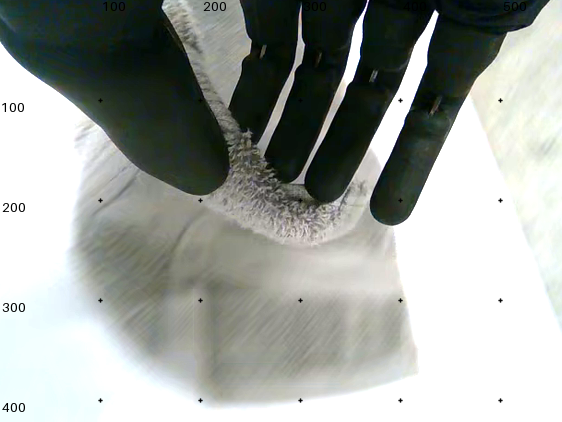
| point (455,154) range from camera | 495 mm. |
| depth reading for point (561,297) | 521 mm. |
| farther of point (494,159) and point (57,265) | Point (494,159). |
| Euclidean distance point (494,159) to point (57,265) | 606 mm. |
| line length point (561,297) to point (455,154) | 263 mm. |
